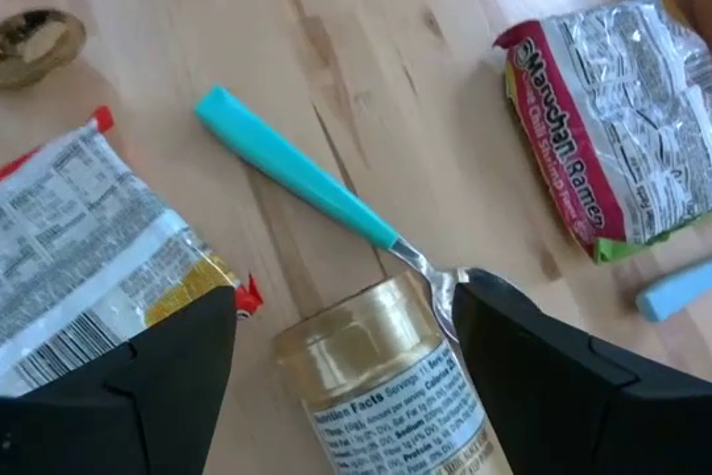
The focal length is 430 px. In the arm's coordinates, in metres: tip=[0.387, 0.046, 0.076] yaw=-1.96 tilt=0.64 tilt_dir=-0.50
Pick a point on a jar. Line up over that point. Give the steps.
Jar: at (389, 383)
Where the gripper would land: (338, 318)
Offset right in the image ~ 0.016 m
Offset up in the image ~ -0.020 m
Image right, in the arm's axes = (cos(yaw), sin(yaw)) = (cos(-1.96), sin(-1.96)) = (-0.379, -0.925)
Image up, in the arm's axes = (-sin(yaw), cos(yaw)) = (0.925, -0.379)
Move = offset right * image right + offset up * image up = 0.016 * (-0.379, -0.925) + (-0.020) * (0.925, -0.379) = (-0.025, -0.007) m
Goal = tip + move = (0.387, 0.046) + (-0.025, -0.007) = (0.362, 0.039) m
Distance to move = sqrt((-0.025)**2 + (-0.007)**2) = 0.026 m
Lined up to begin with (within 0.02 m)? 0.026 >= 0.02, so no
